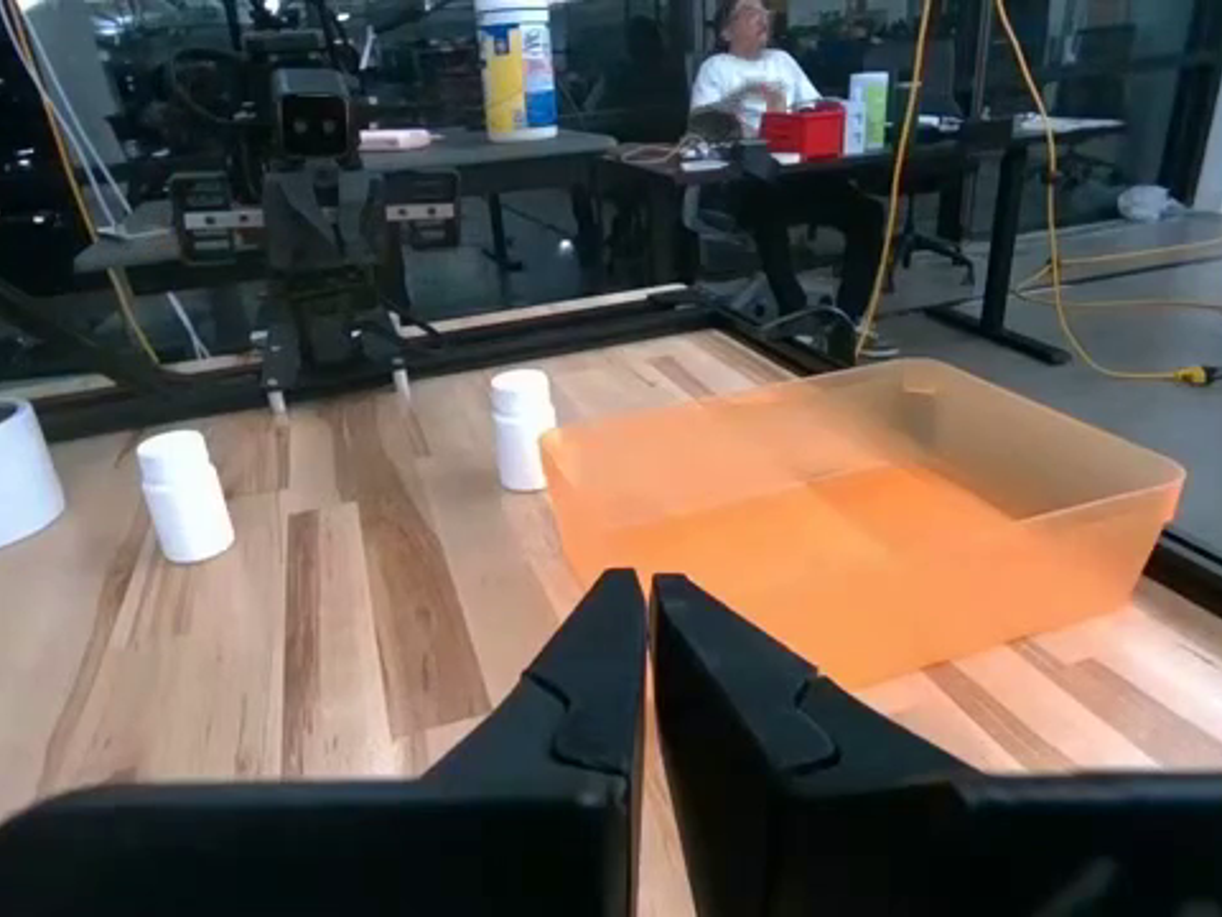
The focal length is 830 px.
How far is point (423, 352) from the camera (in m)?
0.766
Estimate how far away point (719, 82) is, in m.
2.734
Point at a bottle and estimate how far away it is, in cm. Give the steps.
Pixel: (187, 505)
Endpoints: (163, 433), (205, 559)
Size in the image = √((205 − 163)² + (559 − 433)²) = 133 px
Actual size ≈ 7.7 cm
Depth = focal length × actual size ÷ size in the image = 830 × 7.7 ÷ 133 = 48.1 cm
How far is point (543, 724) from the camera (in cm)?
6.5
